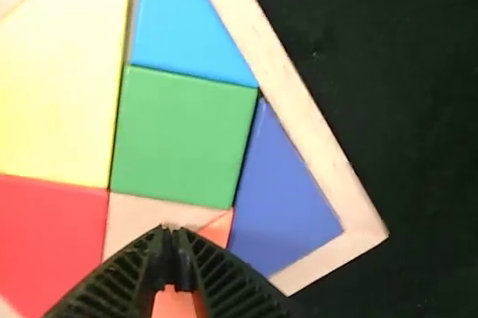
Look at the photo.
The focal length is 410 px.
How much jaw opening does the green square require, in cm? -> Looks like 3.7 centimeters.
The green square @ 181,135 from the square wooden tray @ 318,154, distance, in cm? -> The distance is about 4.0 centimeters.
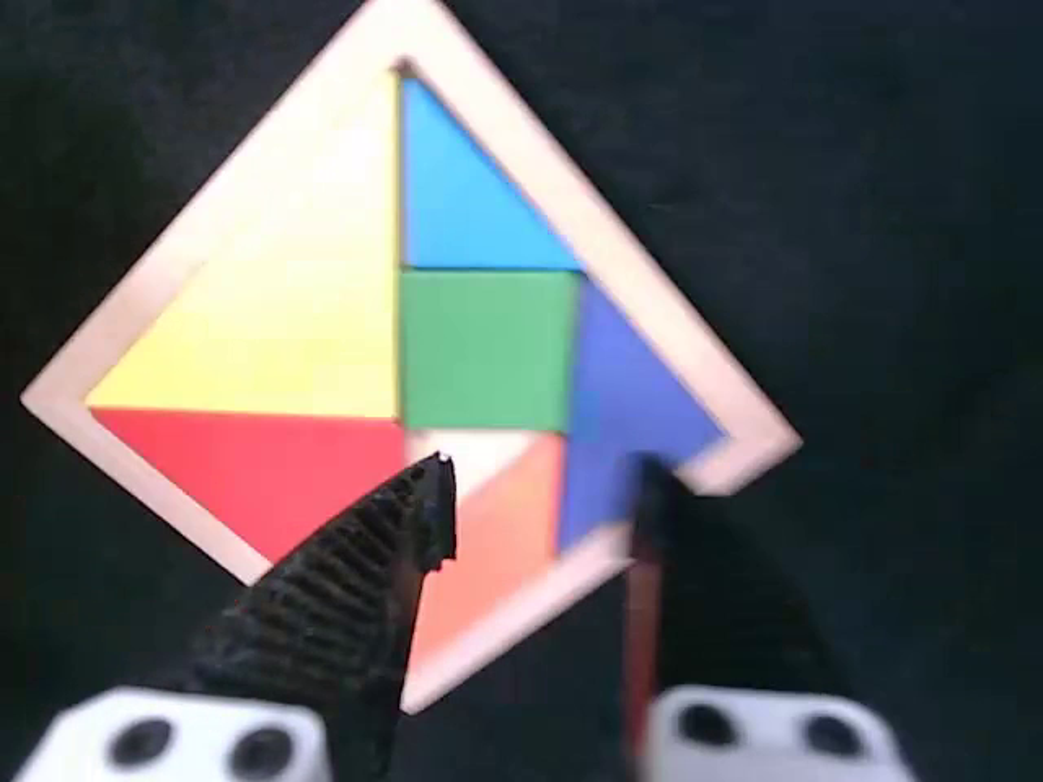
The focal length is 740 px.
The dark blue parallelogram @ 628,401 from the red triangle @ 245,474, distance, in cm? -> The distance is about 8.8 centimeters.
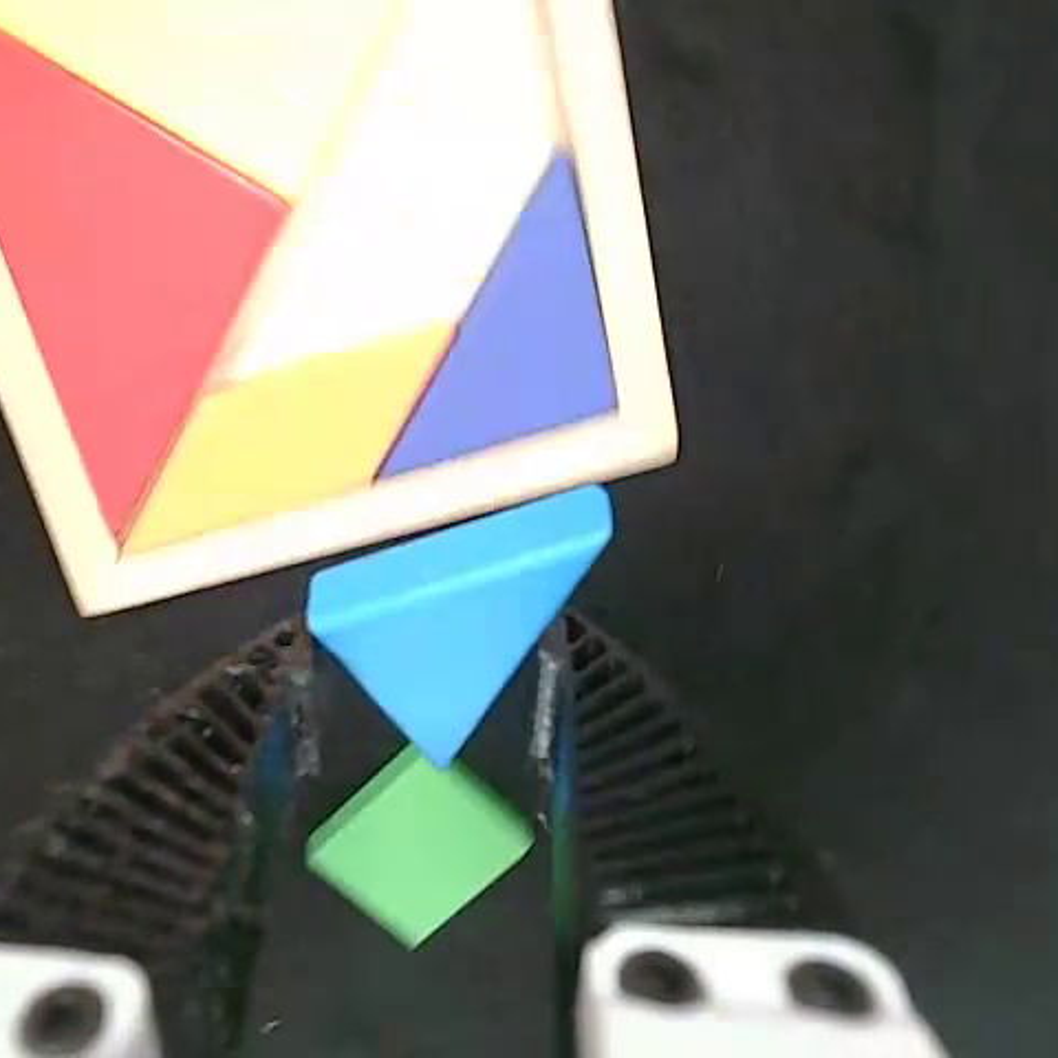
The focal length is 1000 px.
The red triangle @ 95,265 from the green square @ 419,843, distance, in cm? -> The distance is about 13.8 centimeters.
